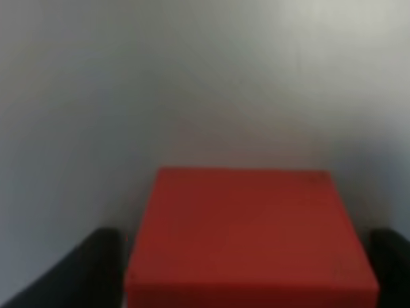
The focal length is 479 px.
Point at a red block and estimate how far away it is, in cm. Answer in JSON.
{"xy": [248, 238], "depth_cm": 9.6}
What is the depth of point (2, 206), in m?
0.123
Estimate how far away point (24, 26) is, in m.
0.104
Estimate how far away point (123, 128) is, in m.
0.114
